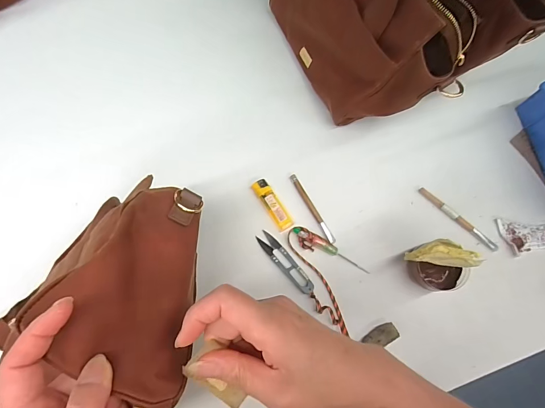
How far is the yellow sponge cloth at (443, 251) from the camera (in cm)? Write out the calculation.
Edges: (405, 252), (482, 261)
True size across the line of sight: about 9.4 cm
Size in the image = sqrt((482 - 405)^2 + (261 - 252)^2) = 78 px
Focal length: about 330 px
Distance = focal length * true size / size in the image = 330 * 9.4 / 78 = 39.8 cm
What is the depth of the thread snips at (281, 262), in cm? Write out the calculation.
Edges: (256, 236), (310, 295)
True size across the line of sight: about 10.8 cm
Size in the image = sqrt((310 - 256)^2 + (295 - 236)^2) = 80 px
Distance = focal length * true size / size in the image = 330 * 10.8 / 80 = 44.6 cm
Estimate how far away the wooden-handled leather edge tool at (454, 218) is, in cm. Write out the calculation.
Edges: (419, 188), (497, 250)
True size across the line of sight: about 14.1 cm
Size in the image = sqrt((497 - 419)^2 + (250 - 188)^2) = 100 px
Distance = focal length * true size / size in the image = 330 * 14.1 / 100 = 46.5 cm
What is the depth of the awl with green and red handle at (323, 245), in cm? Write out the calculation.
Edges: (291, 230), (369, 272)
True size across the line of sight: about 12.0 cm
Size in the image = sqrt((369 - 291)^2 + (272 - 230)^2) = 89 px
Distance = focal length * true size / size in the image = 330 * 12.0 / 89 = 44.5 cm
